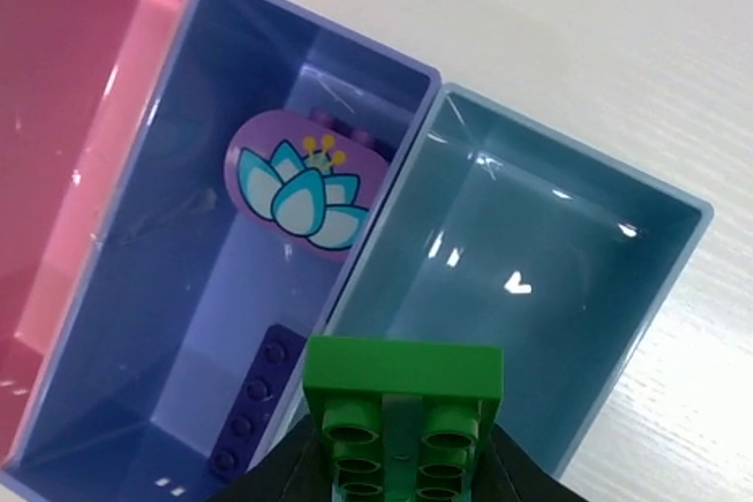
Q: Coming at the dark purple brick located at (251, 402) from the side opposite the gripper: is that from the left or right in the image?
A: left
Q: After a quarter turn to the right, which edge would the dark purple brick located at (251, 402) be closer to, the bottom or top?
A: top
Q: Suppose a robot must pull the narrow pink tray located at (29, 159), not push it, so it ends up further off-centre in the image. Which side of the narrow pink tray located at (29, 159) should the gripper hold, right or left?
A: left
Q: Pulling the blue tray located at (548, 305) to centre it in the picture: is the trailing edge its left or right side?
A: right
